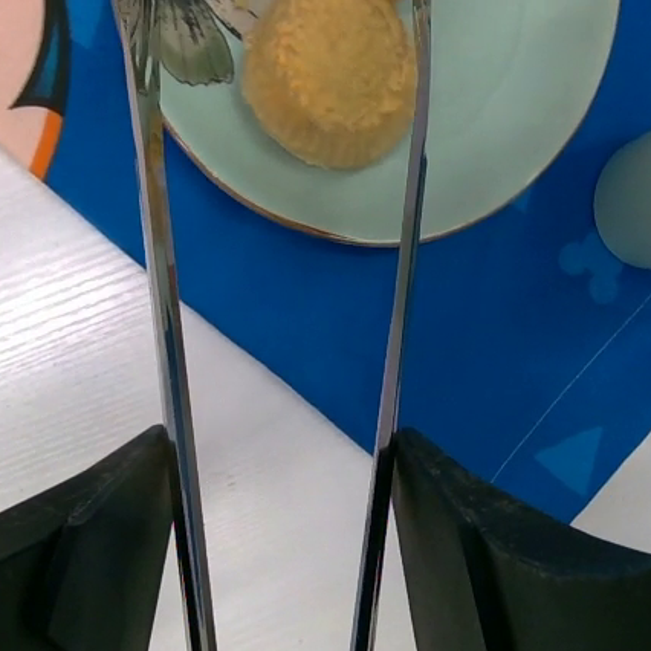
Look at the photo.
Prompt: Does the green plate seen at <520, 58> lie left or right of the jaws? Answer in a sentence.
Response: In this image, the green plate seen at <520, 58> sits on the gripper's right.

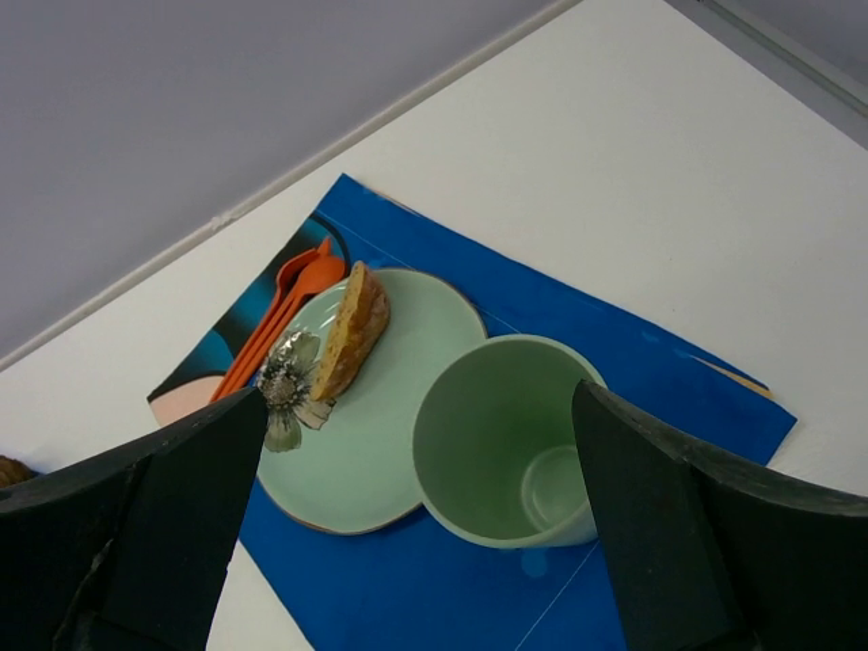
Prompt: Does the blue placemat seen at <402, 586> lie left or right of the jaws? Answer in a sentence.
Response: In this image, the blue placemat seen at <402, 586> sits on the gripper's left.

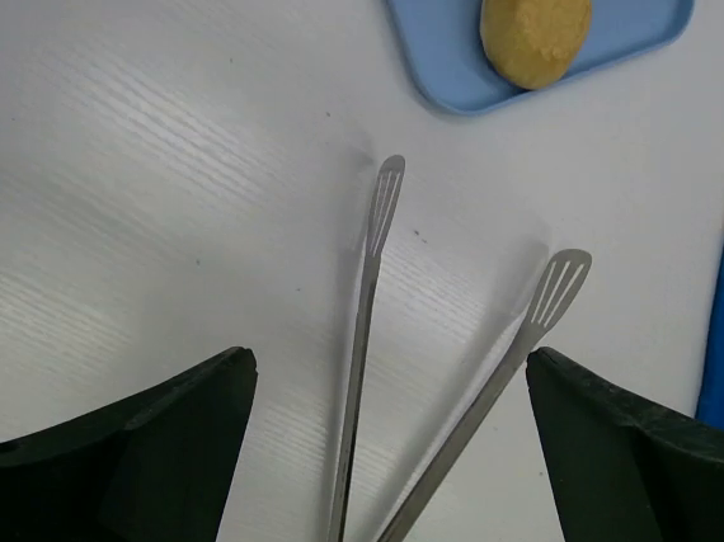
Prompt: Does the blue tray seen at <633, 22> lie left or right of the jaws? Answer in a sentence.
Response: In this image, the blue tray seen at <633, 22> sits on the gripper's right.

